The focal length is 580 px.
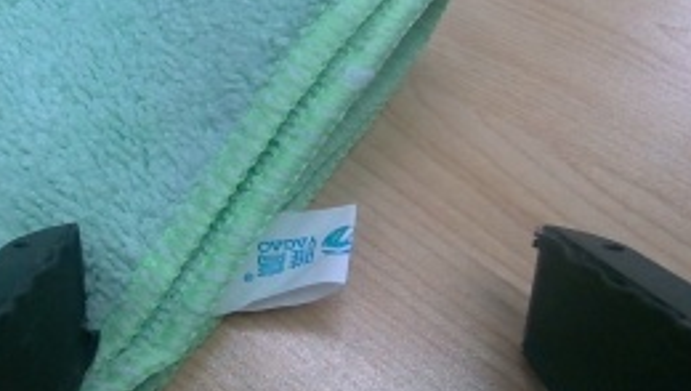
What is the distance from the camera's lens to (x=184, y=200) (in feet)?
0.28

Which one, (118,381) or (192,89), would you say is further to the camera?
(192,89)

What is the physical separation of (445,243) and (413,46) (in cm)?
3.8

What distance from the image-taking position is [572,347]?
83 mm

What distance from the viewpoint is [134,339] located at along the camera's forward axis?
8.3 cm

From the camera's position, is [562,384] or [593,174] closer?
[562,384]

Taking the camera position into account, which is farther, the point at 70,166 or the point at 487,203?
the point at 487,203

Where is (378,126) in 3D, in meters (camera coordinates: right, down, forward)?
(0.007, -0.015, 0.129)

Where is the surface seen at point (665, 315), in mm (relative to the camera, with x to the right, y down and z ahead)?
(35, 13, 69)

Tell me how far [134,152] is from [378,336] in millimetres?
53

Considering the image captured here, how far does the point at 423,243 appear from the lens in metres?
0.12

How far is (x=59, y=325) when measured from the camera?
0.07m

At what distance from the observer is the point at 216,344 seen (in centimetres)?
10.1

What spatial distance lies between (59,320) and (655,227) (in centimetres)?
11.0

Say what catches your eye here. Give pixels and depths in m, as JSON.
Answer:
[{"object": "white tag", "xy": [298, 256], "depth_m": 0.098}, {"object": "cloth", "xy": [97, 81], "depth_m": 0.095}]

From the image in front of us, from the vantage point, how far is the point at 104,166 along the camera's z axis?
90mm

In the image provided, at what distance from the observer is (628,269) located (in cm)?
7.8

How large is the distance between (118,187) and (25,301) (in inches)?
1.12
